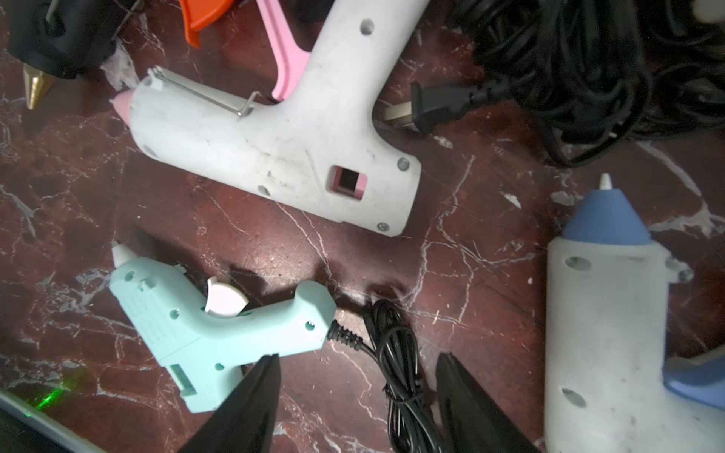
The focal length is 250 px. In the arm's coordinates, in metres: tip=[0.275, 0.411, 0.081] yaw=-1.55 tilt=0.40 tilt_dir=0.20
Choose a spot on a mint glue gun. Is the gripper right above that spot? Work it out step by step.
Mint glue gun: pixel (188, 333)
Where the gripper would land: (364, 310)
Gap right in the picture ≈ -0.102 m
Gap up in the picture ≈ -0.014 m
Picture right, in the arm's axes = (cos(yaw), sin(yaw)) = (cos(-1.55), sin(-1.55)) = (0.021, -1.000)
Picture up, in the arm's axes = (-sin(yaw), cos(yaw)) = (1.000, 0.021)
Move = gap right × picture right + gap up × picture up = -0.102 × (0.021, -1.000) + (-0.014) × (1.000, 0.021) = (-0.016, 0.102) m
Goal = tip + move = (0.275, 0.411) + (-0.016, 0.102) = (0.259, 0.513) m
Length of the move = √((-0.016)² + 0.102²) = 0.103 m
Lined up (within 0.02 m)? 0.103 ≥ 0.02, so no
